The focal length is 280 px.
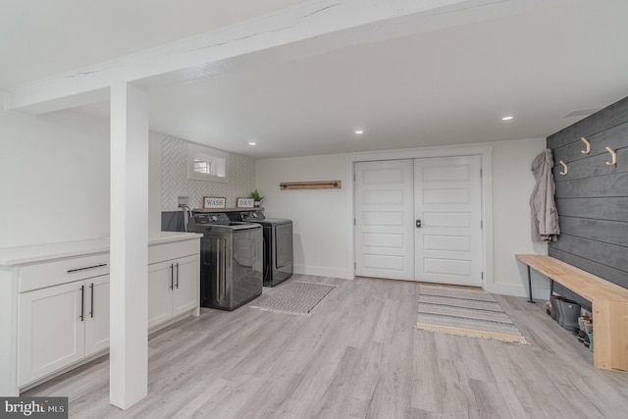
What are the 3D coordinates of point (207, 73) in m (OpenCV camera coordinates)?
(-0.60, -0.77, 1.57)

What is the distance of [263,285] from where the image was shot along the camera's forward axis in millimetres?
4340

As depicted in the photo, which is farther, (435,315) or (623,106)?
(435,315)

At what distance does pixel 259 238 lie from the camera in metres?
3.87

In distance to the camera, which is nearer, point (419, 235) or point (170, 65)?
point (170, 65)

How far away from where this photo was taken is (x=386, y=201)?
181 inches

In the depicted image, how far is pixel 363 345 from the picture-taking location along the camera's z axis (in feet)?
8.11

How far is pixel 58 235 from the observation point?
2.49 metres

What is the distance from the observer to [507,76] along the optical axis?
190 centimetres

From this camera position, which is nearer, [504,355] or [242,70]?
[242,70]

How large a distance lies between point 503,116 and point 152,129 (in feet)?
12.3

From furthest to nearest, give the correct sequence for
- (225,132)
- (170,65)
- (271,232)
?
(271,232) → (225,132) → (170,65)

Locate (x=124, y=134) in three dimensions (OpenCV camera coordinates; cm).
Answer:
(-110, -43, 162)

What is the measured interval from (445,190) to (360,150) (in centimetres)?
145

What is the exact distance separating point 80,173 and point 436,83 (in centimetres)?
321

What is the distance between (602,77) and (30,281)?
4.00m

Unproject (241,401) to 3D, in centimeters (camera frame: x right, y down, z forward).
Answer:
(-45, 120, 174)

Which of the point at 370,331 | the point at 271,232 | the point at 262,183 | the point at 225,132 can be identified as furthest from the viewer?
the point at 262,183

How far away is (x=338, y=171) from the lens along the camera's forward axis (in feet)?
15.7

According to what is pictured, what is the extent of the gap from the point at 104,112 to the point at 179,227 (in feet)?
4.92

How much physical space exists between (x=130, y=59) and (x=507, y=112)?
10.1ft

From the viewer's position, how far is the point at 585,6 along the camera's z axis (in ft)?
4.06

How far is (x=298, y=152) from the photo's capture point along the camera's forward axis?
15.2 ft
